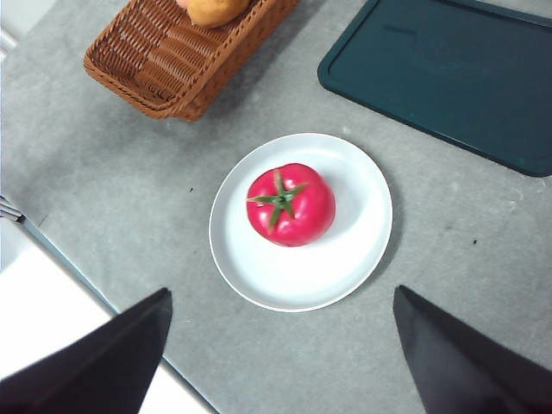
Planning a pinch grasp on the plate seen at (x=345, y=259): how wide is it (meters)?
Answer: 0.185 m or so.
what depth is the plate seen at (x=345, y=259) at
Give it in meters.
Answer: Maybe 0.366 m.
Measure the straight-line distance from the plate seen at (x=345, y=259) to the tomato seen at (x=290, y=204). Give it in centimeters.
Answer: About 7.6 cm.
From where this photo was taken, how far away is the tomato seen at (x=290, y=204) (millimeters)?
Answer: About 346 mm from the camera.
